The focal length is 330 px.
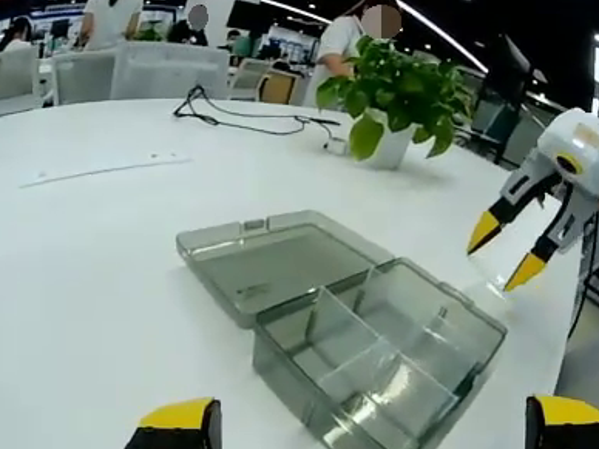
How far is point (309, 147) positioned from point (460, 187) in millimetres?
416

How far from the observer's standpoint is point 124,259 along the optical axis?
264 mm

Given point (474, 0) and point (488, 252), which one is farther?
point (474, 0)

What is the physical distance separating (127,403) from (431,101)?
0.682m

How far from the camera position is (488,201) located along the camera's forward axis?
0.752m

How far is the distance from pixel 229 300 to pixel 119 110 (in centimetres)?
80.3

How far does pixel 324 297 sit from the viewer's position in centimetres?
20.9

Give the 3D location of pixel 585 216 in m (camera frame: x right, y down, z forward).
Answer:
(0.255, -0.015, 0.211)

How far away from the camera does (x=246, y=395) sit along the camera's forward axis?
0.179m

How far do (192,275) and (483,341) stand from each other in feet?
0.819

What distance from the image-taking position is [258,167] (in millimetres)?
540

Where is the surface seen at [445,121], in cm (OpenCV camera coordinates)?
(29.6, -22.7, 61.5)

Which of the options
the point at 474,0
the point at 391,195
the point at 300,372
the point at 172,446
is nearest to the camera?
the point at 172,446

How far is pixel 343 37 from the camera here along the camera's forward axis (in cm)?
145.9

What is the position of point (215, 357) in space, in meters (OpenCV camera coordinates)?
(-0.060, 0.086, 0.200)

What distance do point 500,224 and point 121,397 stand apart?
34.4 cm

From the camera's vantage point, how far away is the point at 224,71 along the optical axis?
113.2 centimetres

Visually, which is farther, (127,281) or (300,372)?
(127,281)

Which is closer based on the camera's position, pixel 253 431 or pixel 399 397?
pixel 253 431

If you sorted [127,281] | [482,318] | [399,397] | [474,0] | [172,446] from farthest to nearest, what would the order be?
[474,0]
[127,281]
[482,318]
[399,397]
[172,446]

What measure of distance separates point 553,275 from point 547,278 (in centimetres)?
4.2

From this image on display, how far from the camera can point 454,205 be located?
2.055 feet

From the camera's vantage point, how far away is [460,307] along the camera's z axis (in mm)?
235
